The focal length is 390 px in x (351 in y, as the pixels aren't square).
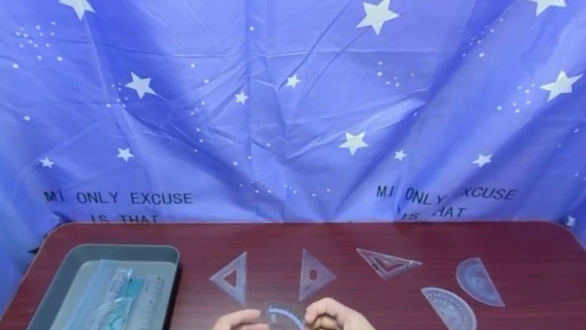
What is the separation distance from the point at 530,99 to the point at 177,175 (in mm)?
562

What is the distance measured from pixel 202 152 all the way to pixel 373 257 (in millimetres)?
362

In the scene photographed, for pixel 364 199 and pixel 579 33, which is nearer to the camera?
pixel 579 33

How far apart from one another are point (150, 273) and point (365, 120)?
45.1cm

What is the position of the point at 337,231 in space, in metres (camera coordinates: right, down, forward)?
(0.087, 0.144, 0.745)

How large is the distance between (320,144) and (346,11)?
0.216 m

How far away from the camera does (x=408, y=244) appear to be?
0.727 meters

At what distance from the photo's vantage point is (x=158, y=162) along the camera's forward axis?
2.168ft

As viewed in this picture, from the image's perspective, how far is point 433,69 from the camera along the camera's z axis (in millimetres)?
577

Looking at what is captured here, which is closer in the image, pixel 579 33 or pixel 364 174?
pixel 579 33

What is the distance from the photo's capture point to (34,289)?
56.9 centimetres

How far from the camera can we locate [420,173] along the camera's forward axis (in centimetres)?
70.3

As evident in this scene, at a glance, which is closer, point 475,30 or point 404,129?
point 475,30

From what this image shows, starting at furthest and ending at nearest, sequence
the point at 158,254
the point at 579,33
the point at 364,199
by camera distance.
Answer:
1. the point at 364,199
2. the point at 158,254
3. the point at 579,33

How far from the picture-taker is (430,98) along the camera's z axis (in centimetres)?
62.1

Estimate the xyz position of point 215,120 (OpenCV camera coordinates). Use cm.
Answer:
(-11.8, -7.4, 59.3)

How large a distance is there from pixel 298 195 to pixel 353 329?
334 mm

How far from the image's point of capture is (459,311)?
596 millimetres

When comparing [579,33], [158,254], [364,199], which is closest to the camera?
[579,33]

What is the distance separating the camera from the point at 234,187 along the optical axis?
0.690m

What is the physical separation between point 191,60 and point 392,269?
0.491 meters

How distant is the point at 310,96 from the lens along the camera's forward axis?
0.602 meters

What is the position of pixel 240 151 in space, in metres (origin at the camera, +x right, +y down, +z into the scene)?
(-0.087, -0.025, 0.637)
